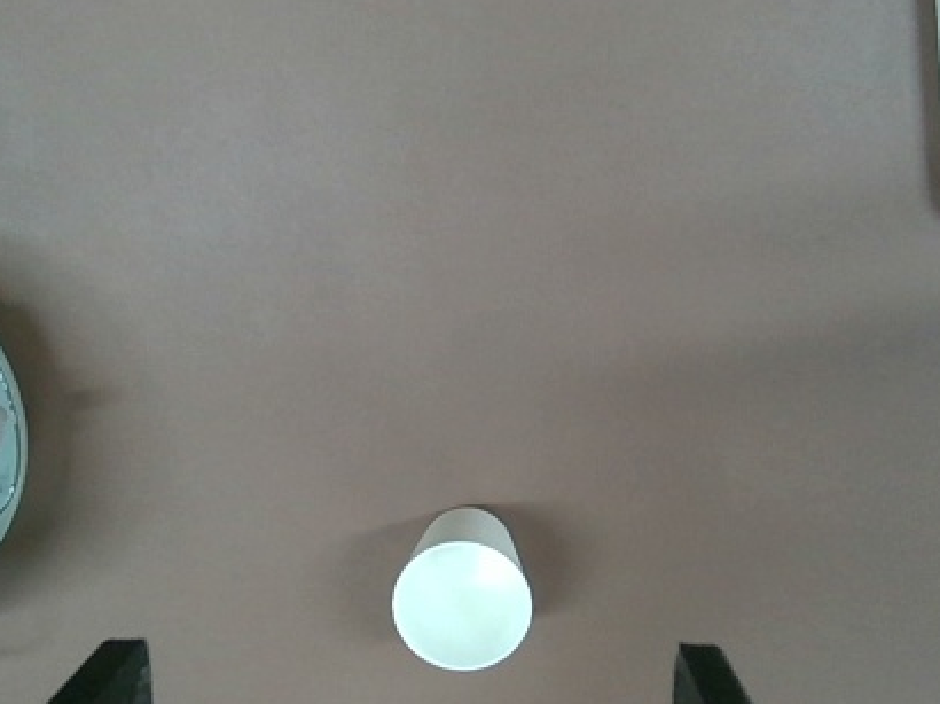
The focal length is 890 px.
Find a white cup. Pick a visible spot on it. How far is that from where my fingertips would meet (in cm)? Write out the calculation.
Where the fingertips would meet: at (412, 692), depth ≈ 16.4 cm
White cup: at (461, 590), depth ≈ 47.9 cm
Forward = object depth - fingertip depth = 47.9 - 16.4 = 31.5 cm
Right of the fingertips ≈ 0.7 cm
Down from the fingertips ≈ 6.4 cm
Total distance = √(forward² + right² + down²) = √(31.5² + 0.7² + 6.4²) = 32.2 cm
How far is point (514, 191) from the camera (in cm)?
53.0
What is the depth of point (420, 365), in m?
0.551
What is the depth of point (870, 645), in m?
0.574
